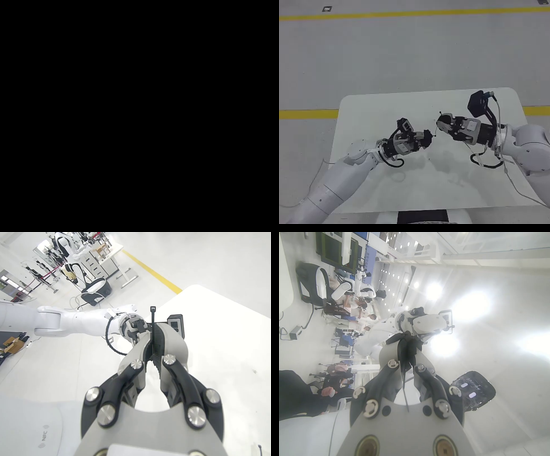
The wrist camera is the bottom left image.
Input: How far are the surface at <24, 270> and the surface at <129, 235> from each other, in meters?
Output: Roughly 4.798m.
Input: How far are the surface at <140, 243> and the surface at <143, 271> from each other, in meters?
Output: Roughly 2.019m.
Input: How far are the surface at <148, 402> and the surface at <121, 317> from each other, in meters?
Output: Roughly 0.331m.
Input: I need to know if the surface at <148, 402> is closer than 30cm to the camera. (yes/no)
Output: No
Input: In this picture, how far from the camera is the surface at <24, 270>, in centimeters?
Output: Around 556.4cm.
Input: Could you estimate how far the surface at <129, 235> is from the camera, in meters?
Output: Approximately 4.616m.
